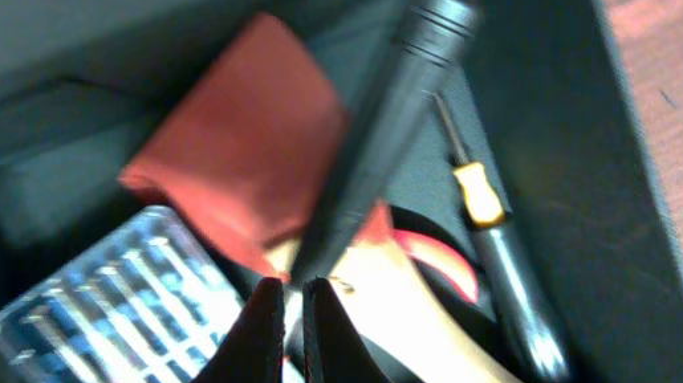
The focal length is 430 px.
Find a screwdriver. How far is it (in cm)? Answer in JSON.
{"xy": [523, 308], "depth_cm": 15.9}
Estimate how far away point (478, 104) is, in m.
0.17
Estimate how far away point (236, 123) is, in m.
0.12
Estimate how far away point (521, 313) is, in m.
0.16
